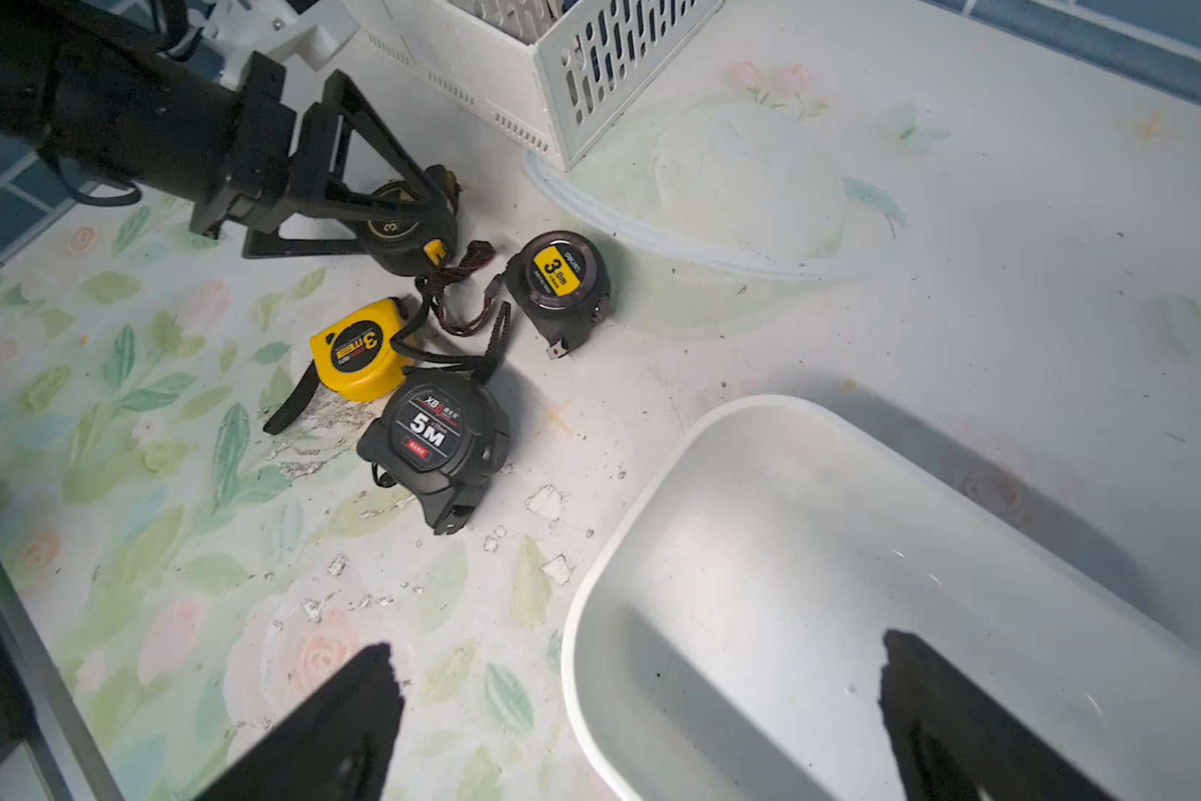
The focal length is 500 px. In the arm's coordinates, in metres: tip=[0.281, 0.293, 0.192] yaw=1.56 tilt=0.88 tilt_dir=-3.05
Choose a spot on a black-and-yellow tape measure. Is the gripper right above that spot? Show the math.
Black-and-yellow tape measure: pixel (402, 224)
Where the gripper would land: (665, 622)
Error right in the image ≈ -0.158 m
Error up in the image ≈ 0.211 m
Image right, in the arm's axes = (cos(yaw), sin(yaw)) = (cos(1.56), sin(1.56)) = (0.011, 1.000)
Image up, in the arm's axes = (-sin(yaw), cos(yaw)) = (-1.000, 0.011)
Move = error right · image right + error up · image up = -0.158 · (0.011, 1.000) + 0.211 · (-1.000, 0.011) = (-0.213, -0.156) m
New position = tip + move = (0.281, 0.293) + (-0.213, -0.156) = (0.068, 0.137) m
Length of the move = √((-0.213)² + (-0.156)²) = 0.264 m
Lined up (within 0.02 m)? 0.264 ≥ 0.02, so no
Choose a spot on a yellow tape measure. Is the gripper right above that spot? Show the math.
Yellow tape measure: pixel (357, 351)
Where the gripper would land: (665, 622)
Error right in the image ≈ -0.187 m
Error up in the image ≈ 0.140 m
Image right, in the arm's axes = (cos(yaw), sin(yaw)) = (cos(1.56), sin(1.56)) = (0.011, 1.000)
Image up, in the arm's axes = (-sin(yaw), cos(yaw)) = (-1.000, 0.011)
Move = error right · image right + error up · image up = -0.187 · (0.011, 1.000) + 0.140 · (-1.000, 0.011) = (-0.142, -0.185) m
New position = tip + move = (0.281, 0.293) + (-0.142, -0.185) = (0.139, 0.108) m
Length of the move = √((-0.142)² + (-0.185)²) = 0.233 m
Lined up (within 0.02 m)? 0.233 ≥ 0.02, so no
